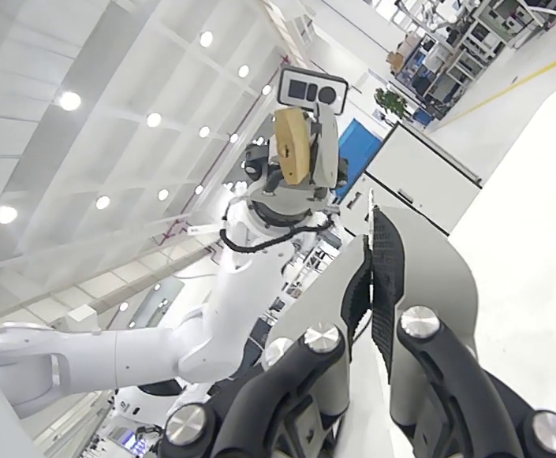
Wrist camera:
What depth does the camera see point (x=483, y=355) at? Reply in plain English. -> The camera sees point (x=483, y=355) at a depth of 0.37 metres.
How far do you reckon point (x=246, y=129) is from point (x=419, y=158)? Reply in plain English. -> The Euclidean distance from point (x=246, y=129) to point (x=419, y=158) measures 4.85 metres.
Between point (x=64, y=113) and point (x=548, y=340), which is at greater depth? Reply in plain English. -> Depth comparison of point (x=64, y=113) and point (x=548, y=340): the farther is point (x=64, y=113).
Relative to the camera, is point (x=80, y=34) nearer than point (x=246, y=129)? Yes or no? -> yes
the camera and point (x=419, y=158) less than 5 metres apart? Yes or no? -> yes
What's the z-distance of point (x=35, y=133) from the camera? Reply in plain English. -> In this image, the depth of point (x=35, y=133) is roughly 4.02 metres.
